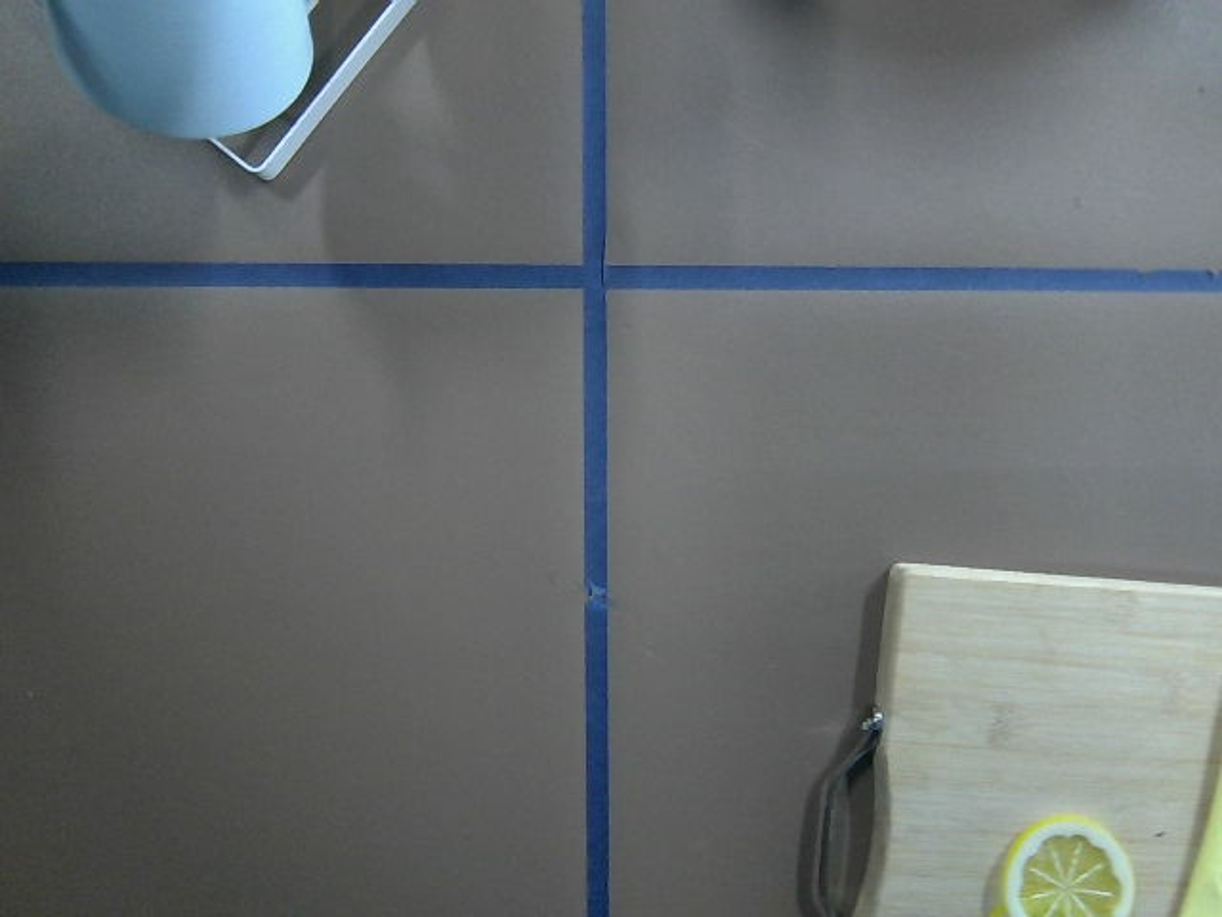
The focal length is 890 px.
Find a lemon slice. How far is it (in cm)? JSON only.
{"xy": [1066, 868], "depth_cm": 36.7}
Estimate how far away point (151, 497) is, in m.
0.37
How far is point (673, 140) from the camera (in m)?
0.37
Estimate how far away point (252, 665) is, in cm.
37.7
